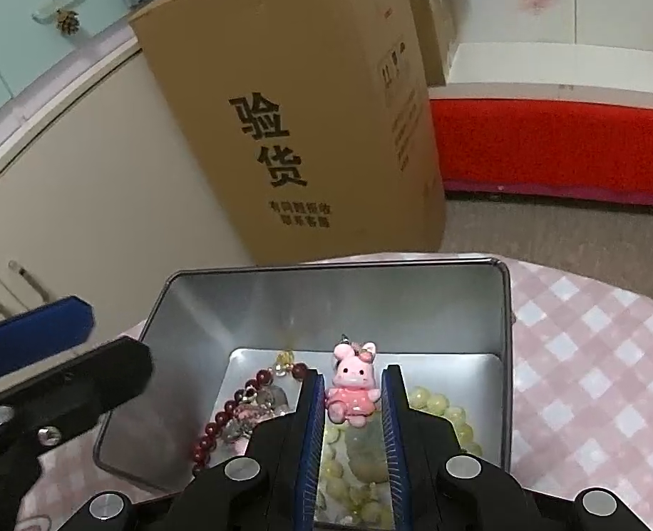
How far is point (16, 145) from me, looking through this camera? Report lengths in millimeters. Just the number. 589
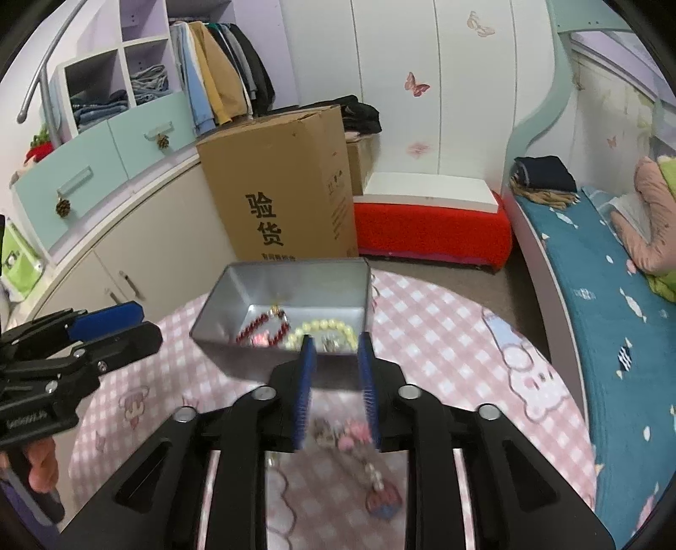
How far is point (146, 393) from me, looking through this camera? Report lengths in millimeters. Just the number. 224
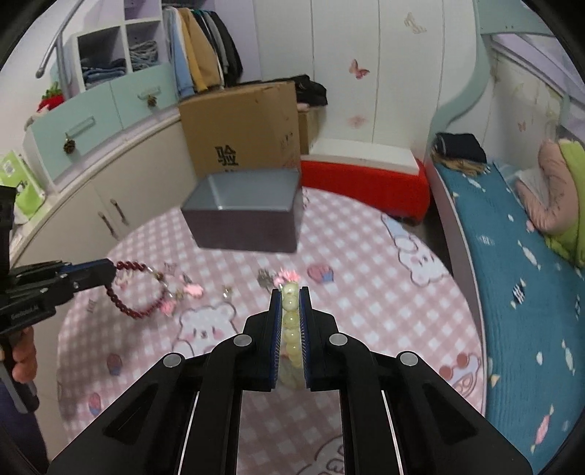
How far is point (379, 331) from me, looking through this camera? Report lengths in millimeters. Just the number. 201
